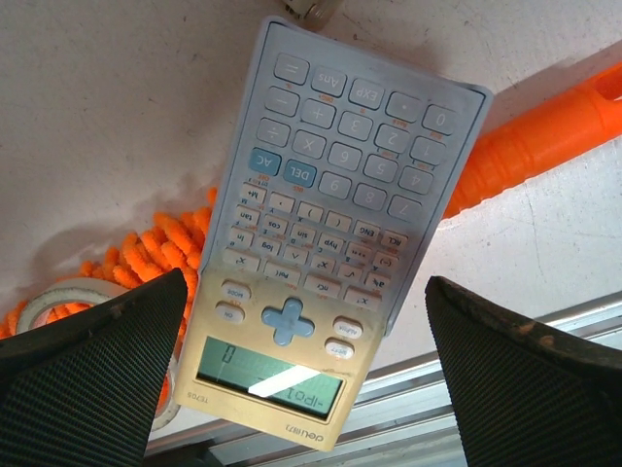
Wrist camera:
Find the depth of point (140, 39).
Its depth is about 0.159 meters.
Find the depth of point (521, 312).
Its depth is about 0.205 meters.
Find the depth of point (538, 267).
Its depth is about 0.192 meters.
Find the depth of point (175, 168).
Its depth is about 0.184 meters.
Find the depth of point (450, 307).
Its depth is about 0.127 meters.
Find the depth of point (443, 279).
Its depth is about 0.140 meters.
